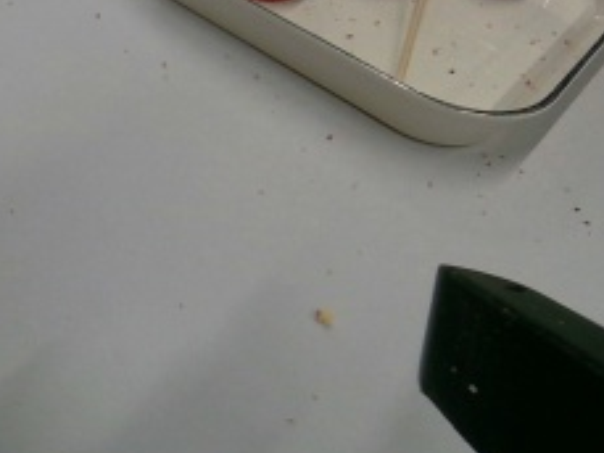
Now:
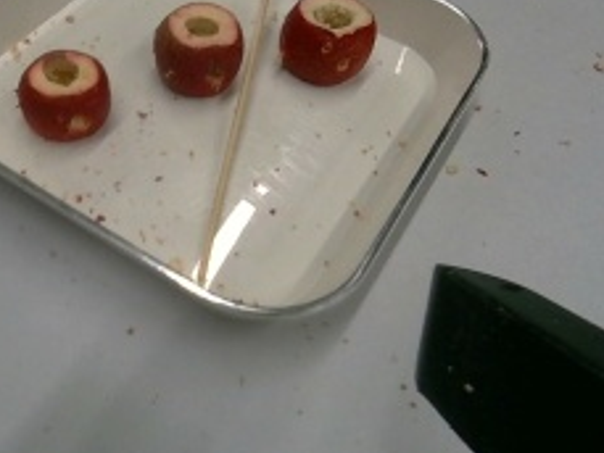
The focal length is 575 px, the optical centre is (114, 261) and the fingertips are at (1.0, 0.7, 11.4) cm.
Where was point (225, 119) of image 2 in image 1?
[405, 4]
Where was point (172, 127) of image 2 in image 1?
[359, 4]
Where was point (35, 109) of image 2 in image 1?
out of view
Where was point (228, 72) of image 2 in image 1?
out of view
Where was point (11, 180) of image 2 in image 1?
[221, 18]
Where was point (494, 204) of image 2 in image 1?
out of view
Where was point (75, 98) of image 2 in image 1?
out of view
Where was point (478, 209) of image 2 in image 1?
out of view
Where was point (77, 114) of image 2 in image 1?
out of view
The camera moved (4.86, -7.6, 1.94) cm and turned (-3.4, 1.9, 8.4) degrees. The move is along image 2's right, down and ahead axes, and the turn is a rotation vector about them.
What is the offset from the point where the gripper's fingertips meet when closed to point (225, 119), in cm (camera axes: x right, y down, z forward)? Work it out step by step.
Same point in image 1: (405, 4)
Lens distortion: small
Without the rotation = (405, 4) rotated by (3.4, -1.9, -8.4) degrees = (347, -73)
Parallax in y = -73 - 119 = -192 px
Pixels from centre = -73 - 261 = -334 px
Depth = (focal length * move down - pixels from centre * move ahead) / parallax = (575 * (-7.6) - (-334) * 1.94) / (-192) = (-4370 - (-647.96)) / (-192) = -3722.04 / (-192) = 19.4 cm
Right of the camera = (x - centre x) * depth / focal length = (225 - 114) * 19.4 / 575 = 3.7 cm
Down from the camera = (y - centre y) * depth / focal length = (119 - 261) * 19.4 / 575 = -4.8 cm
Offset = (right, down, depth) - fingertips = (3.7, -4.8, 19.4) - (1.0, 0.7, 11.4) = (2.7, -5.5, 8.0) cm
Would the fingertips close on that exact spot? no
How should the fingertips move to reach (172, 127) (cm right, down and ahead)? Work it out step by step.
Same point in image 1: (359, 4)
Lens distortion: small
Without the rotation = (359, 4) rotated by (3.4, -1.9, -8.4) degrees = (301, -67)
Parallax in y = -67 - 127 = -194 px
Pixels from centre = -67 - 261 = -328 px
Depth = (focal length * move down - pixels from centre * move ahead) / parallax = (575 * (-7.6) - (-328) * 1.94) / (-194) = (-4370 - (-636.32)) / (-194) = -3733.68 / (-194) = 19.2 cm
Right of the camera = (x - centre x) * depth / focal length = (172 - 114) * 19.2 / 575 = 1.9 cm
Down from the camera = (y - centre y) * depth / focal length = (127 - 261) * 19.2 / 575 = -4.5 cm
Offset = (right, down, depth) - fingertips = (1.9, -4.5, 19.2) - (1.0, 0.7, 11.4) = (0.9, -5.2, 7.8) cm
Would the fingertips close on that exact spot? no
